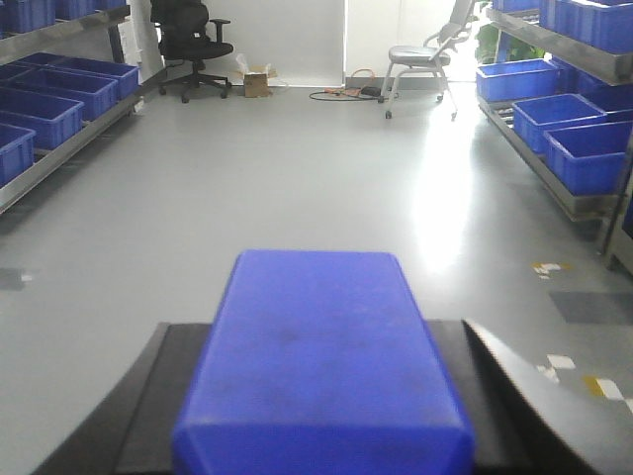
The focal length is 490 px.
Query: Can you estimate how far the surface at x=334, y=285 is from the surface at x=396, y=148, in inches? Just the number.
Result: 117.1
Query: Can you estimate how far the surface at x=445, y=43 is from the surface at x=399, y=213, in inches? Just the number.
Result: 63.2
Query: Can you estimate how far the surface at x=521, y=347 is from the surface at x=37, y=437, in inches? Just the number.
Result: 54.4
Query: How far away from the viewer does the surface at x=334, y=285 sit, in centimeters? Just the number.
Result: 10.1
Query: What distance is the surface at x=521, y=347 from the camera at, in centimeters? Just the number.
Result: 151.5
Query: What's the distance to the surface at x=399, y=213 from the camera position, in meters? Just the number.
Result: 2.281
